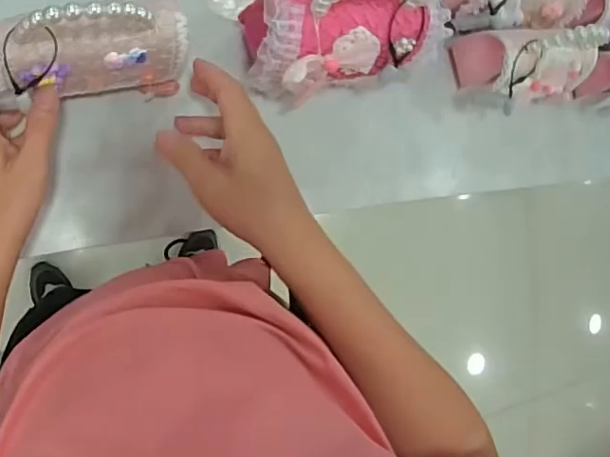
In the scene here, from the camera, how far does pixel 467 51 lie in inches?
22.96

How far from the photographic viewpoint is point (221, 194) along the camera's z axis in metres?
0.394

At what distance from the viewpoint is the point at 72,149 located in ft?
1.530

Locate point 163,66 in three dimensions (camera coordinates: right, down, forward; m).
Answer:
(-0.103, -0.126, 0.428)

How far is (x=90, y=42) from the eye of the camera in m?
0.380

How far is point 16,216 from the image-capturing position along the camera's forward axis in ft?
1.196

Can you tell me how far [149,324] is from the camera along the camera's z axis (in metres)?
0.346

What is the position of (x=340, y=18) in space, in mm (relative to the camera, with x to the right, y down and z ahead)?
(35, -156, 421)

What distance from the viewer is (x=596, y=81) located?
646 millimetres

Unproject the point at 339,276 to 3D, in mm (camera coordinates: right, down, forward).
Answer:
(24, 32, 400)

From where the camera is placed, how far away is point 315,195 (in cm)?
55.6

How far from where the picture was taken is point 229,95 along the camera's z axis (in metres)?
0.416
